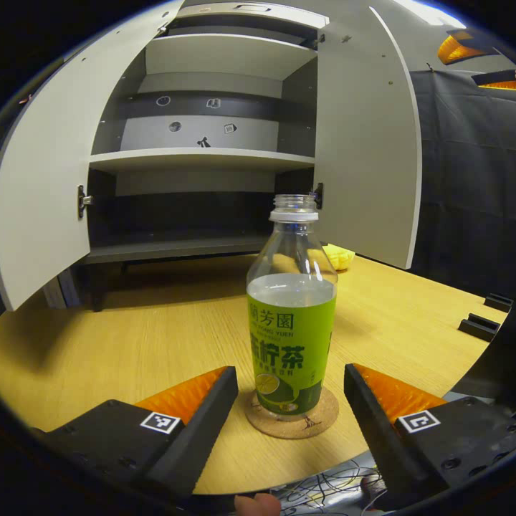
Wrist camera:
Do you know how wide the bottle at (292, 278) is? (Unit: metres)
My estimate is 0.058 metres.
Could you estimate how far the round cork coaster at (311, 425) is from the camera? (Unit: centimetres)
It's roughly 17.1 centimetres from the lens.
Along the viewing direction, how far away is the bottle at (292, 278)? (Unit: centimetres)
14.4 centimetres, roughly.
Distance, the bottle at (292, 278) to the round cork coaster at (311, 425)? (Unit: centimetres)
roughly 17.4 centimetres
